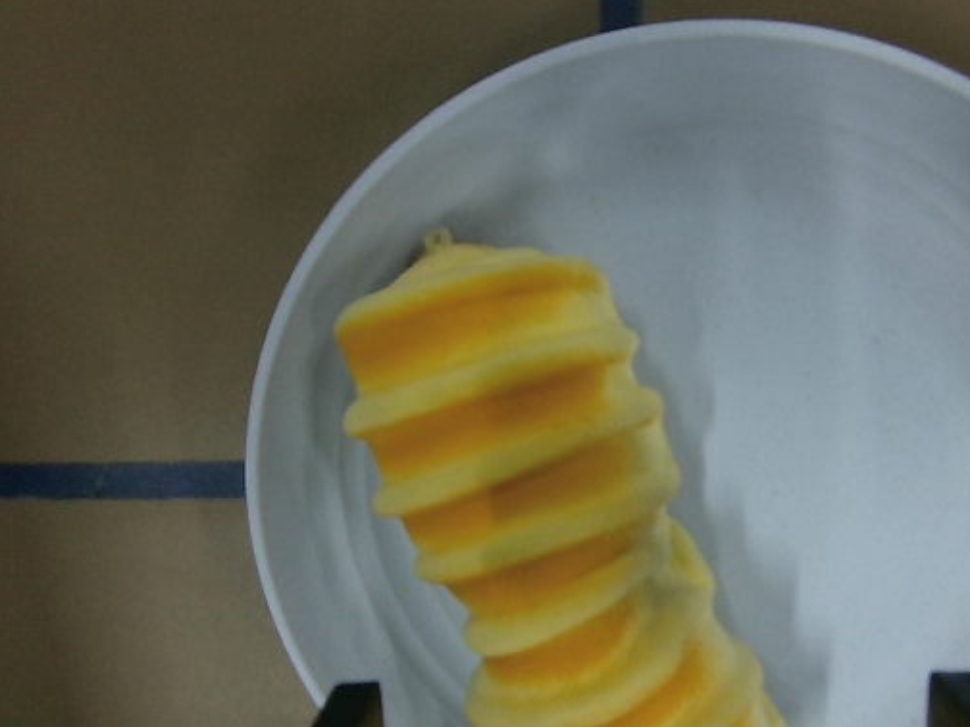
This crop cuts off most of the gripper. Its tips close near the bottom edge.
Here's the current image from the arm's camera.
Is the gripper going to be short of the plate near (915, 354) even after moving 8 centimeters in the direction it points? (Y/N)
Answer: N
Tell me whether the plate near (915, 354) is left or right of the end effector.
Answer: Right
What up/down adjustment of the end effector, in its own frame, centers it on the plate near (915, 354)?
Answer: Up: 5.7 centimeters
